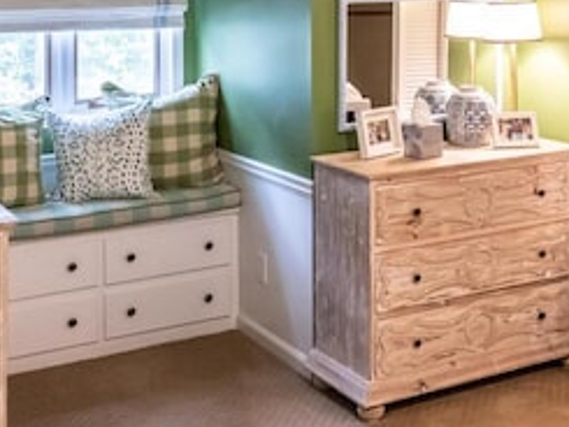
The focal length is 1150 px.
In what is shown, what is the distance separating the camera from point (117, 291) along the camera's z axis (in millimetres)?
4957

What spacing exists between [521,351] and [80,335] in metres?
1.81

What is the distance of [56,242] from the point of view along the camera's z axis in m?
4.77

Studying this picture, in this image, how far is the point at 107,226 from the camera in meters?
4.85

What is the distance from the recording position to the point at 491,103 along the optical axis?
460 cm

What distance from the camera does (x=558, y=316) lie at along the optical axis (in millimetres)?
4540

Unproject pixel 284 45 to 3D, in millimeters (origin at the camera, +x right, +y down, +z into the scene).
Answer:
(0, -686, 4671)

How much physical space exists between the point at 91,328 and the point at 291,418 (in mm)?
1108

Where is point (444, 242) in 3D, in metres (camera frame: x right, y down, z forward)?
(0.59, 0.11, 4.23)

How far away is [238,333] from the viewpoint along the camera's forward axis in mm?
5203

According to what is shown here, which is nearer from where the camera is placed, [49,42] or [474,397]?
[474,397]

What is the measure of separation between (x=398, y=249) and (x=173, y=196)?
4.24 ft

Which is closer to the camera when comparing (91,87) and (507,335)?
(507,335)

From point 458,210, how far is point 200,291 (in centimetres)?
140

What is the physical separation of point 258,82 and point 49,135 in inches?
38.1

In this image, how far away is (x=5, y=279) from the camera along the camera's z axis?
349 centimetres

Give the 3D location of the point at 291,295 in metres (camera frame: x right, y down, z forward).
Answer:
(0.03, 0.33, 4.78)

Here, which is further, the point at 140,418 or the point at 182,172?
the point at 182,172

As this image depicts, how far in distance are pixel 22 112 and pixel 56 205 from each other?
45cm

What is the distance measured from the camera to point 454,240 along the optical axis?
13.9 ft

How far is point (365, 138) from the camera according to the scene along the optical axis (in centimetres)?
435
